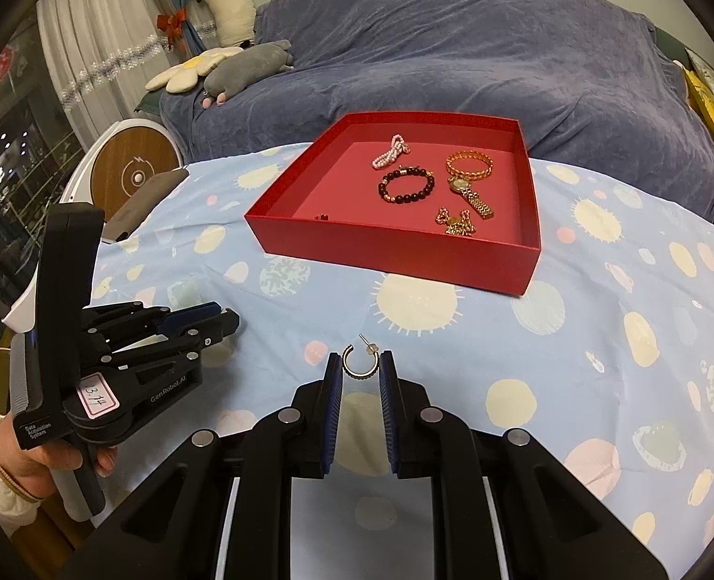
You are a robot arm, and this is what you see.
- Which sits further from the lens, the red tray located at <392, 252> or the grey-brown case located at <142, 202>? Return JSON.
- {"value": "grey-brown case"}
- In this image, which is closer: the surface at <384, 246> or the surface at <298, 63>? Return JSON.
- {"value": "surface at <384, 246>"}
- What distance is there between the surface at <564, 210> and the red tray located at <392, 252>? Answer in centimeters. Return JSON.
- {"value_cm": 20.2}
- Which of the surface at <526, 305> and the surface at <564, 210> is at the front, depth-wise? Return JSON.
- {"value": "surface at <526, 305>"}
